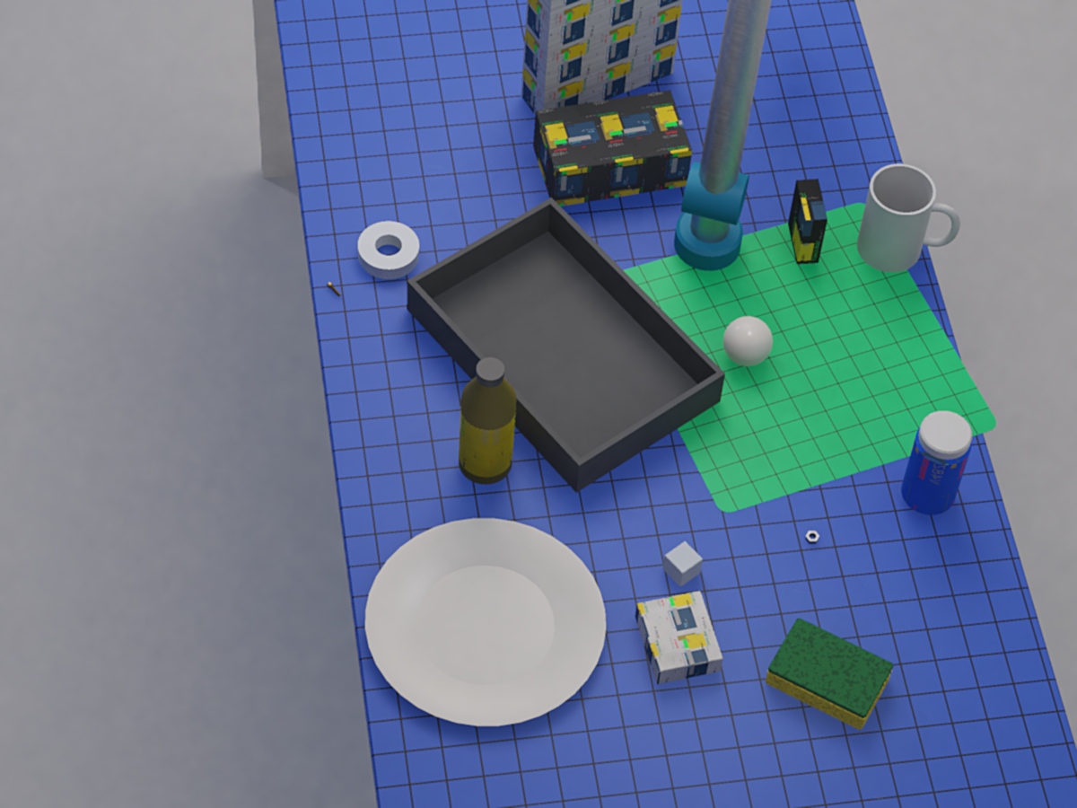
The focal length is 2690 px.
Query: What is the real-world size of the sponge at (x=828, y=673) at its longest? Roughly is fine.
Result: 0.1 metres.
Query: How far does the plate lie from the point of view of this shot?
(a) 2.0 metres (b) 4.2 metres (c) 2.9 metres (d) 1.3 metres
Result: (c) 2.9 metres
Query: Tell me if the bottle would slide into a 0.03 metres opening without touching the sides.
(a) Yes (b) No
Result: (b) No
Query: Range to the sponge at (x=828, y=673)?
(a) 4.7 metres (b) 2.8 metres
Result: (b) 2.8 metres
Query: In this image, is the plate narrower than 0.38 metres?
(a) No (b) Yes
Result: (b) Yes
